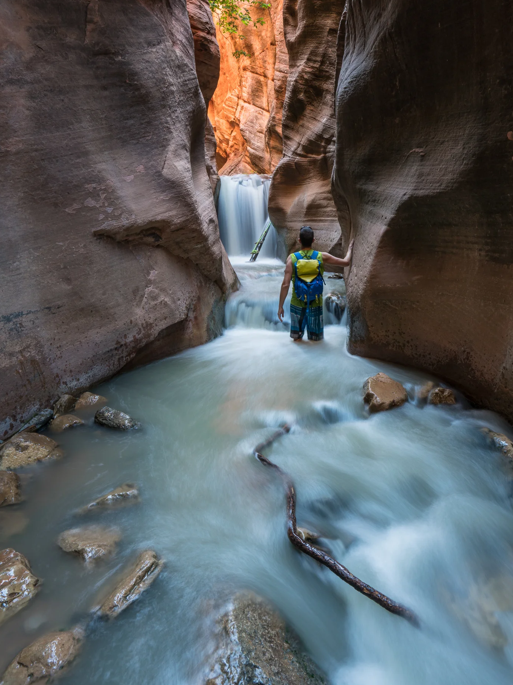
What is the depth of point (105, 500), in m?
2.400
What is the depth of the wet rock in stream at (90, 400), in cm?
353.9
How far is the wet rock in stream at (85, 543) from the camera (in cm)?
207.8
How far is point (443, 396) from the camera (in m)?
3.646
